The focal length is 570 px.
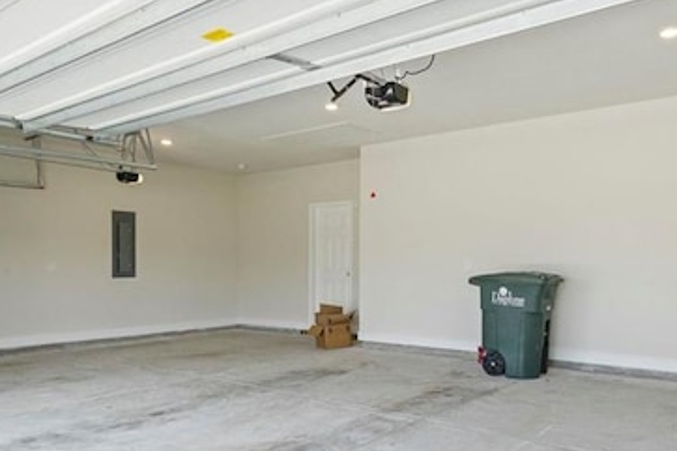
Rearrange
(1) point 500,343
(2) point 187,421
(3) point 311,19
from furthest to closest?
1. (1) point 500,343
2. (2) point 187,421
3. (3) point 311,19

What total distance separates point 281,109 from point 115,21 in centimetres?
318

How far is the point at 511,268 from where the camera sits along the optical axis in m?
6.67

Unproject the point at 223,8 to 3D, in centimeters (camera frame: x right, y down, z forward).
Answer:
(-54, -103, 293)

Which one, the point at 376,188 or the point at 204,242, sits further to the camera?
the point at 204,242

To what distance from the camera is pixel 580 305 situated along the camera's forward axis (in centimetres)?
605

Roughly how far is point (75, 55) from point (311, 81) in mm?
1403

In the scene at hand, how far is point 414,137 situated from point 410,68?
282cm

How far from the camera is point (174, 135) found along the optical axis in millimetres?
7613

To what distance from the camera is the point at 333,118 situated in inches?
260

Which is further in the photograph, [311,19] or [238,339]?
[238,339]

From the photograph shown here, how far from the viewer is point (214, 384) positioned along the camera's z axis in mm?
5679

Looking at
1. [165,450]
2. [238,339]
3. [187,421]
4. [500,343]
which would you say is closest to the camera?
[165,450]

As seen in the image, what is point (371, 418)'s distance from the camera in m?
4.30

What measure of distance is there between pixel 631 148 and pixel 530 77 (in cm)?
165

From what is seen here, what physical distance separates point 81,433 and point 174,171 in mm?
6374

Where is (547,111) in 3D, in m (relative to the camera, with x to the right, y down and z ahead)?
(2.31, -1.24, 6.23)

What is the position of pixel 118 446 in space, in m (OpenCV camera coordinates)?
(-1.45, 1.47, 3.75)

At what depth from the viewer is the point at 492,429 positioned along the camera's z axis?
12.9 feet

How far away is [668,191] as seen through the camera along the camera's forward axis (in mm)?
5582

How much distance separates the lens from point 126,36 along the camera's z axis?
323cm

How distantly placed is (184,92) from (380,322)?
458cm

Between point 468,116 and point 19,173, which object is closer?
point 468,116
